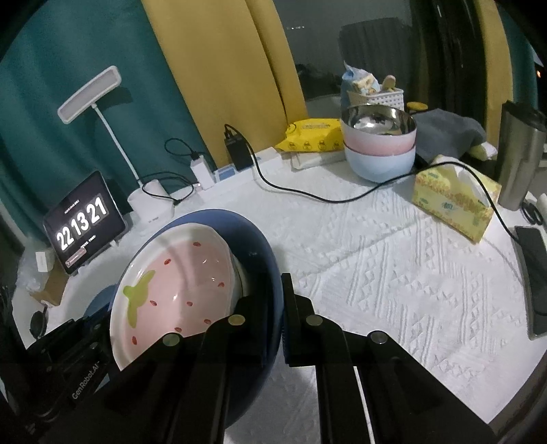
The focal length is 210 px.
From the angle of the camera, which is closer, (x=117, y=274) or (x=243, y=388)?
(x=243, y=388)

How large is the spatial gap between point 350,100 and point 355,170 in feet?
0.69

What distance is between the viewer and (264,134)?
43.0 centimetres

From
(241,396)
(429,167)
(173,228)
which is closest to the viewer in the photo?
(241,396)

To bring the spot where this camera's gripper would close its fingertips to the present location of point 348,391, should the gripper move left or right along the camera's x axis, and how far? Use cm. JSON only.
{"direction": "right", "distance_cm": 2.0}

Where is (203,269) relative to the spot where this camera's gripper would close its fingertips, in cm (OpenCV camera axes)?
(-5.5, 0.2, 3.2)

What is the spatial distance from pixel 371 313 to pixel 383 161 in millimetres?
192

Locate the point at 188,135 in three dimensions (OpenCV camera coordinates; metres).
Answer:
(-0.188, -0.200, 0.425)

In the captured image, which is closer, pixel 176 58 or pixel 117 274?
pixel 176 58

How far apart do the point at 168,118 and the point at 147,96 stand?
75 millimetres

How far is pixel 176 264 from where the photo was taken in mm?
162

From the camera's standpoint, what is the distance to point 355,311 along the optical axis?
0.609ft

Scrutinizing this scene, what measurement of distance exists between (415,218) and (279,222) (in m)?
0.20

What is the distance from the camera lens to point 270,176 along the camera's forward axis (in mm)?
411

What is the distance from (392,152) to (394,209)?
0.08m

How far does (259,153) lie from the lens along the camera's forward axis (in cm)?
44.6

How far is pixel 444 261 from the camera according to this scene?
178 millimetres

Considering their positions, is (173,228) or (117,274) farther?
(117,274)

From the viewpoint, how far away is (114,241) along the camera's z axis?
0.39 m

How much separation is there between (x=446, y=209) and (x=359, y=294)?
157mm

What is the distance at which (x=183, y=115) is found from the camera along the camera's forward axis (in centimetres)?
39.8

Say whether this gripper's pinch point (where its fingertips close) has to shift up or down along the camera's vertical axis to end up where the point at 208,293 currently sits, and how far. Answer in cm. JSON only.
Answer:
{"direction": "down", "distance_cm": 2.2}

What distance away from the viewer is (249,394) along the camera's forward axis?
7.2cm

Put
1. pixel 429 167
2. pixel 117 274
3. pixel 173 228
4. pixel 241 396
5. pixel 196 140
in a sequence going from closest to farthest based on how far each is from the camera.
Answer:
pixel 241 396, pixel 173 228, pixel 429 167, pixel 117 274, pixel 196 140

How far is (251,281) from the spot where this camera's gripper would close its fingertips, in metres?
0.02

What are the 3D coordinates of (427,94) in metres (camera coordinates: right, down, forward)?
(0.797, -0.656, 0.698)

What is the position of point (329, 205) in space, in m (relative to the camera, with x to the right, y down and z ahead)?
(0.087, -0.025, 0.305)
